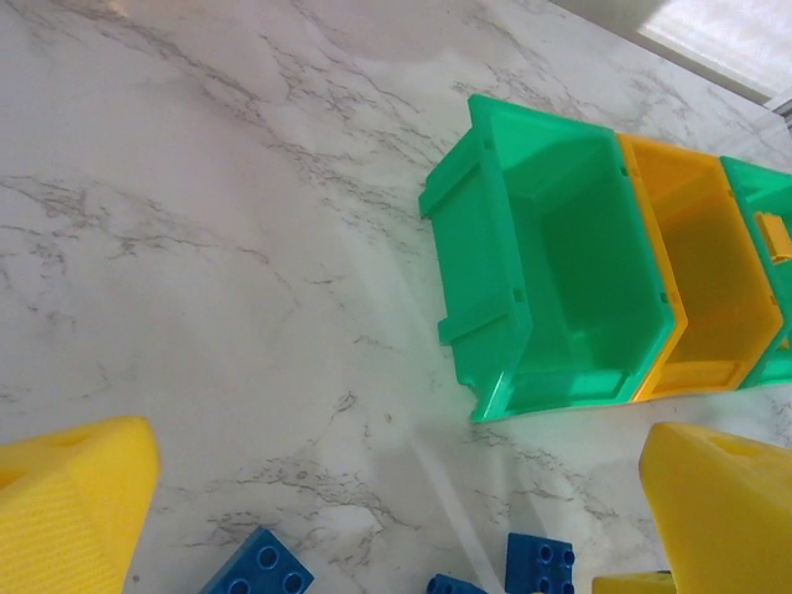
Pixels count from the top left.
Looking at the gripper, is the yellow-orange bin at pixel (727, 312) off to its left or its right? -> Going by the photo, right.
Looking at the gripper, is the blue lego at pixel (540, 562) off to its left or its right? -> Going by the photo, right.
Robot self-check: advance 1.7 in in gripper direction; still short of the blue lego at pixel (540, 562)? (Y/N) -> Y.
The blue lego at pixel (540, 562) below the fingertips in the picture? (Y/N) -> Y.
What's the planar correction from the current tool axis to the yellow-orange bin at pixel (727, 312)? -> You'd move 249 mm to the right and 120 mm down.
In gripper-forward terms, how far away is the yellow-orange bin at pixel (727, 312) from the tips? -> About 249 mm along the axis.
